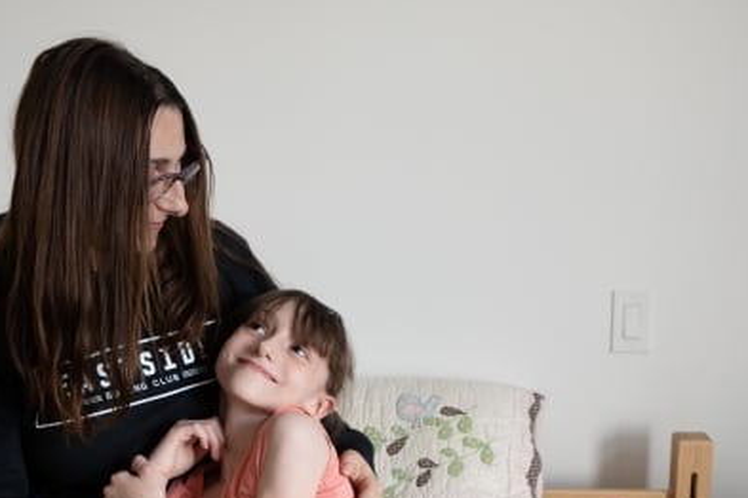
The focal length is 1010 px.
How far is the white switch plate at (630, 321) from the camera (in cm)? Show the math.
Edge pixels: (629, 289), (629, 354)
True size ≈ 12.1 cm
Size in pixels = 354 − 289 = 65 px
Distance = focal length × true size / size in pixels = 1010 × 12.1 / 65 = 188.0 cm
